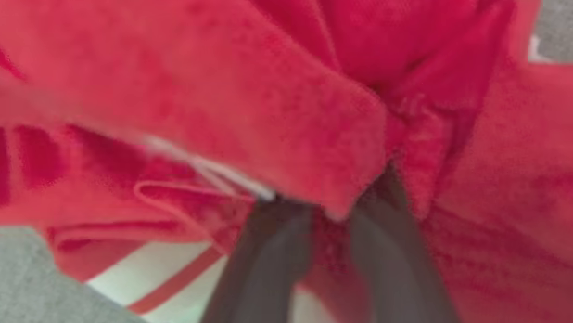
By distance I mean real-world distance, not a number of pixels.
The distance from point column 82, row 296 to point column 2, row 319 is 3.1 centimetres.
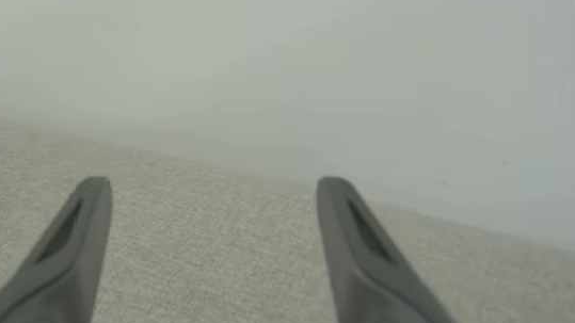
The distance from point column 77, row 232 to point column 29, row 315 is 1.8 centimetres.
